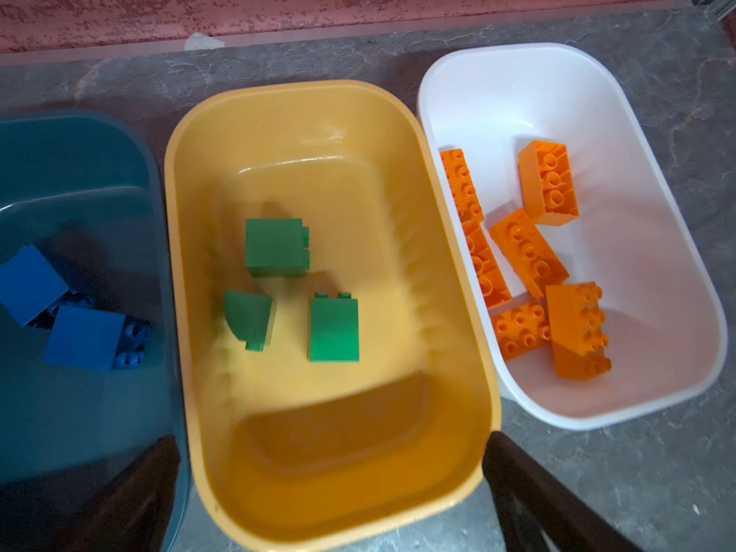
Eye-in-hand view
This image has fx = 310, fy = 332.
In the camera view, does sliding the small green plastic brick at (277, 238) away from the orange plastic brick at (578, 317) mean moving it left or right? left
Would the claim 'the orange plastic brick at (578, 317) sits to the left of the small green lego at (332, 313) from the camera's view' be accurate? no
